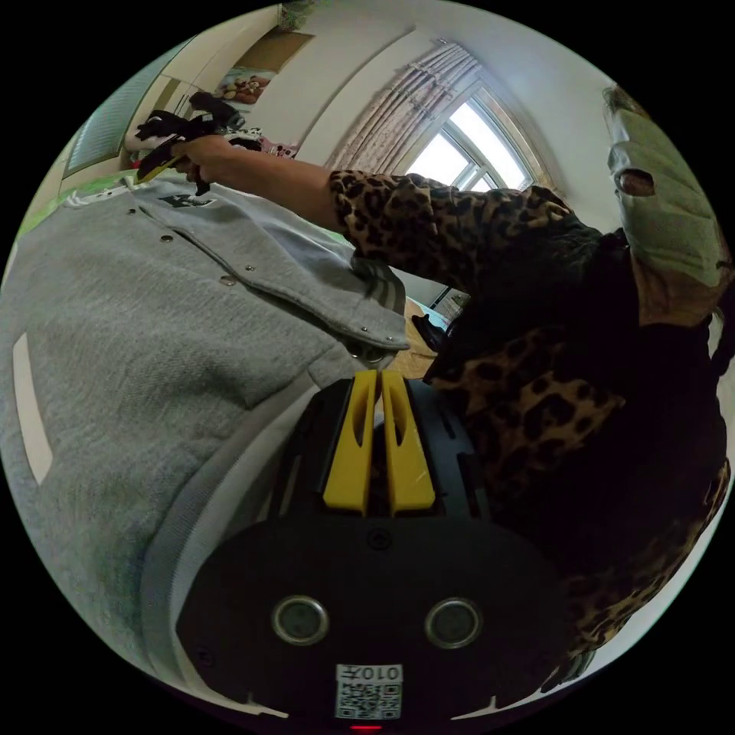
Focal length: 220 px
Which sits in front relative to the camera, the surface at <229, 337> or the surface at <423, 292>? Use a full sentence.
Comparing the surface at <229, 337> and the surface at <423, 292>, the smaller distance from the camera belongs to the surface at <229, 337>.
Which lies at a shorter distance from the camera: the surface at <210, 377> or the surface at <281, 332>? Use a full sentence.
Of the surface at <210, 377> and the surface at <281, 332>, nearest the camera position is the surface at <210, 377>.
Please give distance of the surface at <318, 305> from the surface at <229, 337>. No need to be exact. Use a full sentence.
distance from the surface at <318, 305> to the surface at <229, 337> is roughly 9 cm
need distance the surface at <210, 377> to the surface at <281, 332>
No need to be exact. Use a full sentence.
The estimated distance from the surface at <281, 332> to the surface at <210, 377> is 7 cm.
